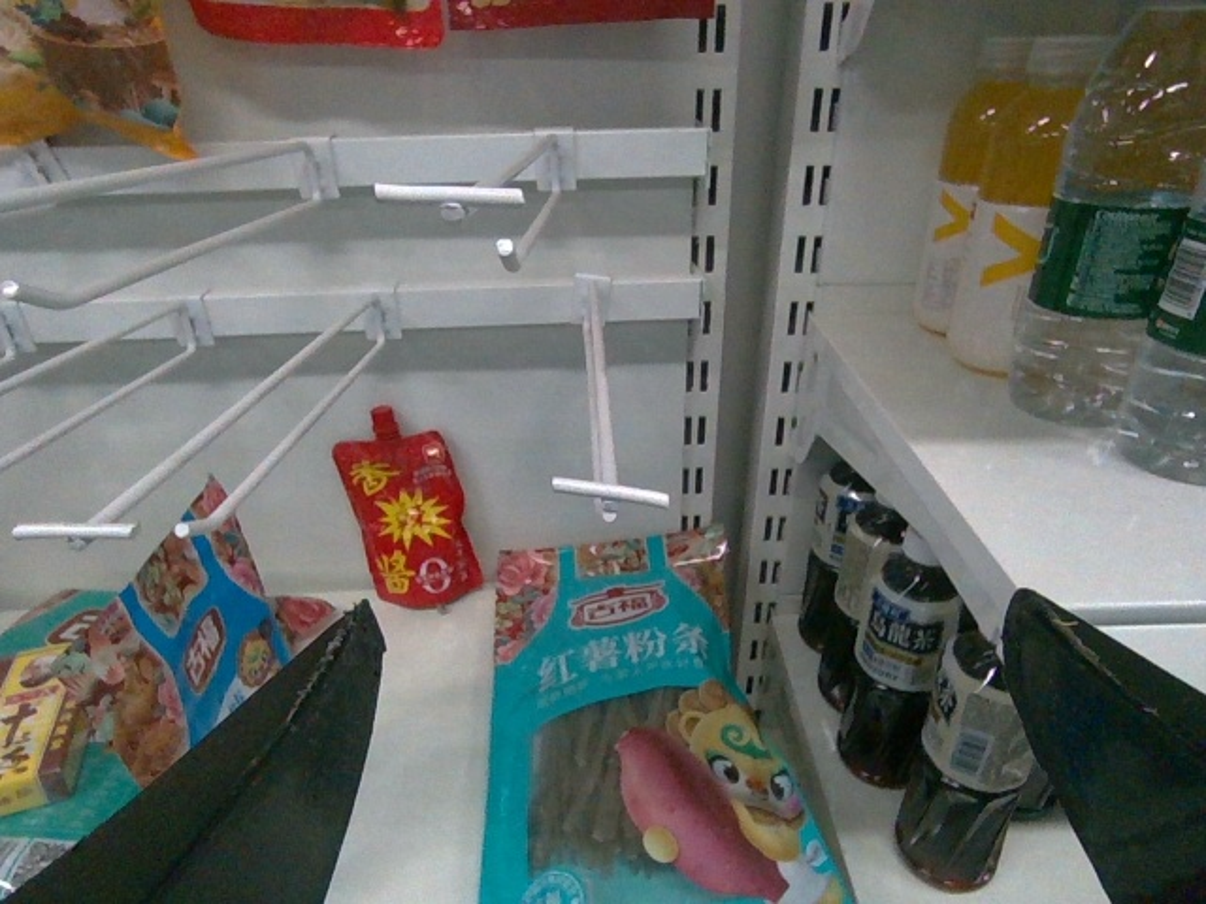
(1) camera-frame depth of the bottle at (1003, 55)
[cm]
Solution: 42 centimeters
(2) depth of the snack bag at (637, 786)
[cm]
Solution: 43 centimeters
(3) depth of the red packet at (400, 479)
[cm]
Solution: 61 centimeters
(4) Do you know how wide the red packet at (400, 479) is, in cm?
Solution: 9 centimeters
